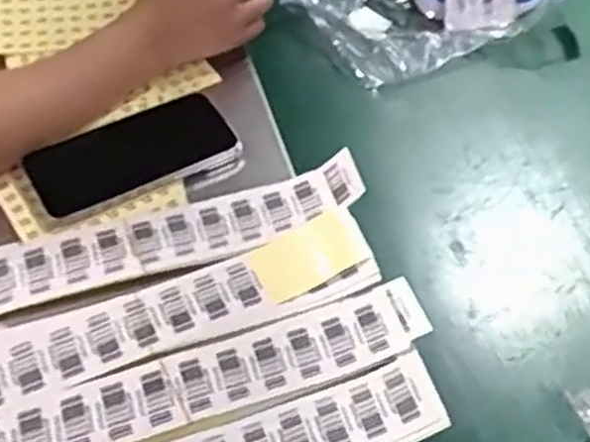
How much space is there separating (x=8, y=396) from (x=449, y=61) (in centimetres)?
49.3

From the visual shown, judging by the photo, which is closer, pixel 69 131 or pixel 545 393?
pixel 545 393

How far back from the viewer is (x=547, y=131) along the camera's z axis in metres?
0.69

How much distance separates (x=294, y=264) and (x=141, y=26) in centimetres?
24.5

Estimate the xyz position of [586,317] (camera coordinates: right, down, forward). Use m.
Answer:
(0.238, 0.079, 0.582)

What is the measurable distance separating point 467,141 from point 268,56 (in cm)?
22.8

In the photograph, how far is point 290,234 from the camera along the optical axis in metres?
0.58

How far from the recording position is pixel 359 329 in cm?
53.3

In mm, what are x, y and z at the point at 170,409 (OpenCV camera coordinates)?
(-80, 123, 501)

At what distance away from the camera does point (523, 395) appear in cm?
54.2

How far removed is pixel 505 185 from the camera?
0.65m

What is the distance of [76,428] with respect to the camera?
49.9cm

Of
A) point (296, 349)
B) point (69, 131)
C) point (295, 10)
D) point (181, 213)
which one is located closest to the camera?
point (296, 349)

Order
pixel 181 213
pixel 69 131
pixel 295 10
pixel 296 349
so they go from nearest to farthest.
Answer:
1. pixel 296 349
2. pixel 181 213
3. pixel 69 131
4. pixel 295 10

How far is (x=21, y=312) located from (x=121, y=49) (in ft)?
0.75

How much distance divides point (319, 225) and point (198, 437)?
0.584ft

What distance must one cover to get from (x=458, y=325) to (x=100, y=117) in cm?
34.4

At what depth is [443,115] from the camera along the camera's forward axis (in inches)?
27.76

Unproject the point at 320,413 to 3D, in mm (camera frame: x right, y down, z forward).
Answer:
(18, 130, 504)

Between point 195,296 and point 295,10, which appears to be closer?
point 195,296

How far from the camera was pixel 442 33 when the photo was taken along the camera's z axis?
0.76 m

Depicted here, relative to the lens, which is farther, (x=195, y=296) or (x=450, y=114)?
(x=450, y=114)

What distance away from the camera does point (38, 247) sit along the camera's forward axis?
0.58 meters
